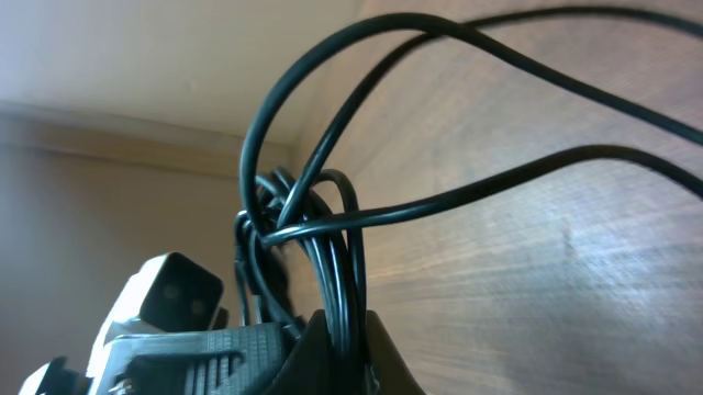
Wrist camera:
Is the camera more than 8 centimetres away from pixel (651,349)? Answer in JSON.

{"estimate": true}

Is the camera more than 30 centimetres away from pixel (326,101)? Answer in JSON.

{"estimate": true}

Is the camera more than 3 centimetres away from pixel (303,358)? Answer in JSON.

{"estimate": true}

Is the camera more than 20 centimetres away from pixel (647,87)? Answer in JSON.

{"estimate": false}

Is the camera more than 100 centimetres away from pixel (80,149)? Answer in JSON.

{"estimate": false}

Is the camera more than 30 centimetres away from pixel (236,82)? Answer in JSON.

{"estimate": true}

